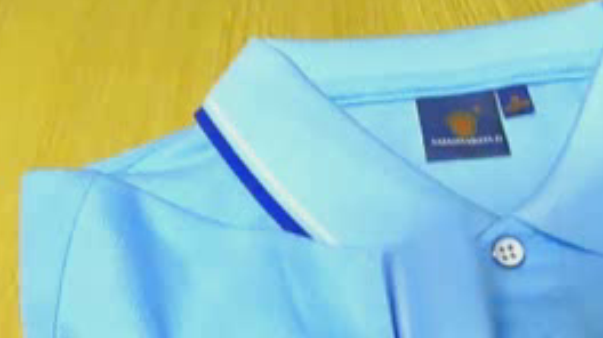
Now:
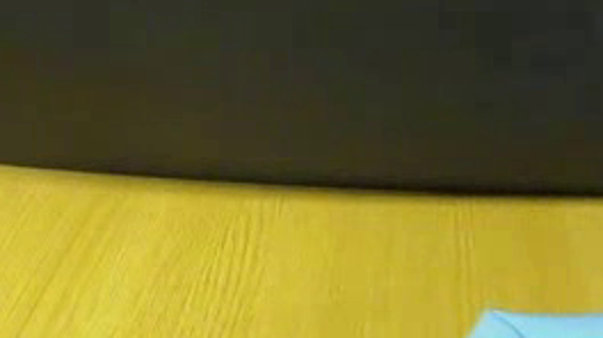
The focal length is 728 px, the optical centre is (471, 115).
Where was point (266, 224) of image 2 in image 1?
out of view
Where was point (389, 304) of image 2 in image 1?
[140, 60]
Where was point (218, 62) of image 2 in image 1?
out of view
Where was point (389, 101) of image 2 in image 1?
out of view
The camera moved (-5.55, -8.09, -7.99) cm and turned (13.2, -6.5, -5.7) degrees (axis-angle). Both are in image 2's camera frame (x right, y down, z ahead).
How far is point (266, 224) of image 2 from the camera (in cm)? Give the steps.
Same point in image 1: out of view, so can't triangulate
Estimated depth ~ 39.1 cm
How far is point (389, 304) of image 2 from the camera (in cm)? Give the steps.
Same point in image 1: (140, 60)
Lens distortion: too large to triangulate
Estimated depth ~ 35.0 cm
